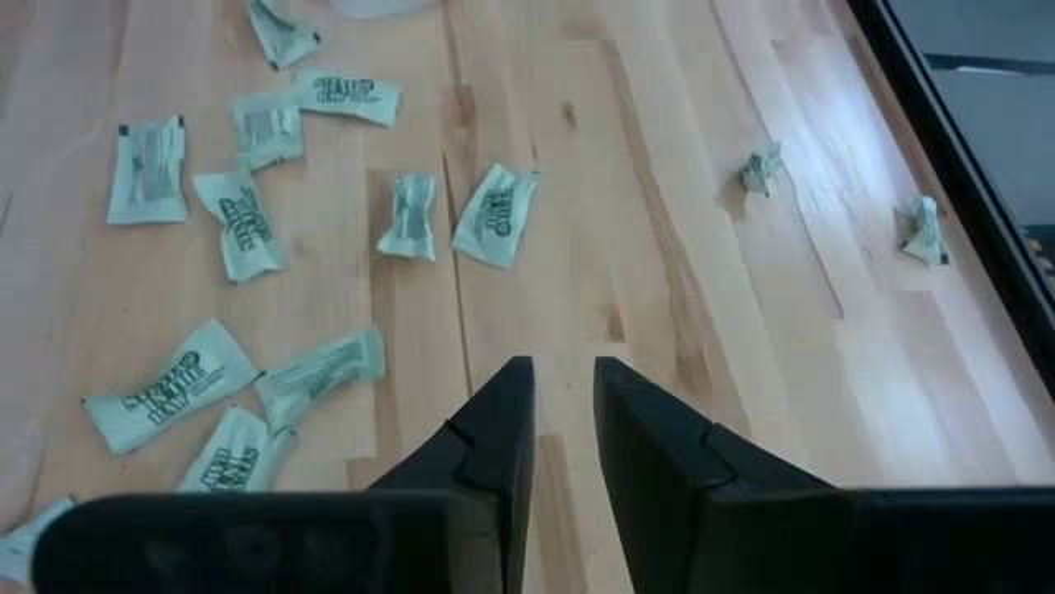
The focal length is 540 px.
what is distance of the pale green packet at pixel column 149, row 200 to the camera
26.4 centimetres
How much distance lies between the pale green packet at pixel column 149, row 200 and the stray packet at pixel column 206, row 372, point to point?
9.6 centimetres
Could you tell me the width of the pale green packet at pixel column 149, row 200?
3.2 centimetres
